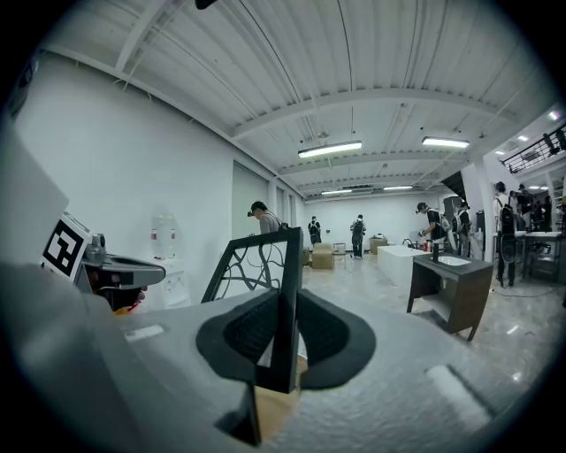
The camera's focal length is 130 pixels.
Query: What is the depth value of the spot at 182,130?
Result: 135.8 cm
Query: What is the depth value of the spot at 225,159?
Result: 214.8 cm
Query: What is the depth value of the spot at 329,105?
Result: 138.9 cm
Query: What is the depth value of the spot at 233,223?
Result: 241.2 cm
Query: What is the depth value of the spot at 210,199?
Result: 184.6 cm
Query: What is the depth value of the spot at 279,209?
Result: 444.3 cm
